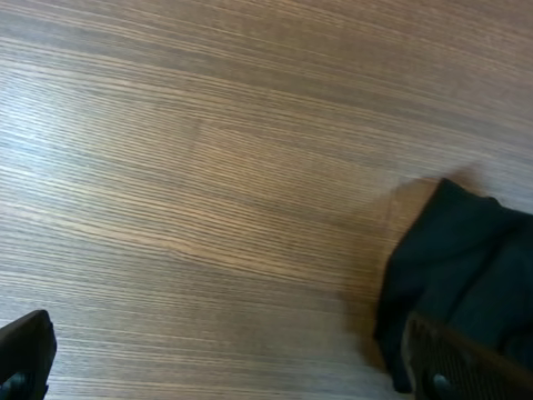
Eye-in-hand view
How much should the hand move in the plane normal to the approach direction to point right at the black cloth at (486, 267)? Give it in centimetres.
right 20, down 10

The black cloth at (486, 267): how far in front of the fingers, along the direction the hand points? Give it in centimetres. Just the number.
16

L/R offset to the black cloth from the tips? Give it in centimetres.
right 20

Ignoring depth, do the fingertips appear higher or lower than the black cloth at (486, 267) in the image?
lower

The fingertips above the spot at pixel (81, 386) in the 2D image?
yes

